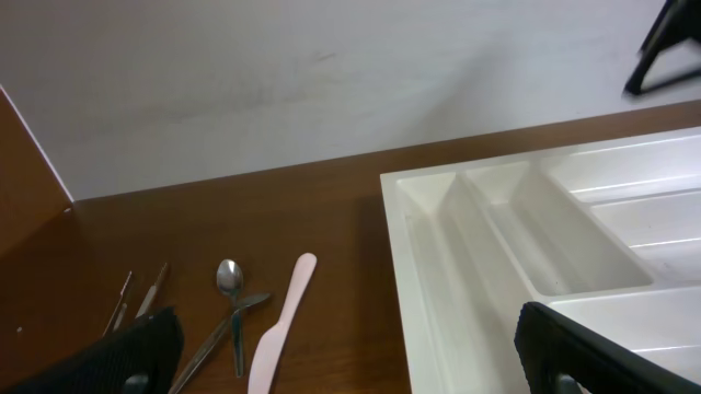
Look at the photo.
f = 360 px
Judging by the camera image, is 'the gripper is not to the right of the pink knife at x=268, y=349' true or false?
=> False
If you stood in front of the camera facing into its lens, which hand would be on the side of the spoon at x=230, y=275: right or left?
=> Right
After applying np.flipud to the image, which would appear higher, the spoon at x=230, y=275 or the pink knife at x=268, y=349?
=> The pink knife
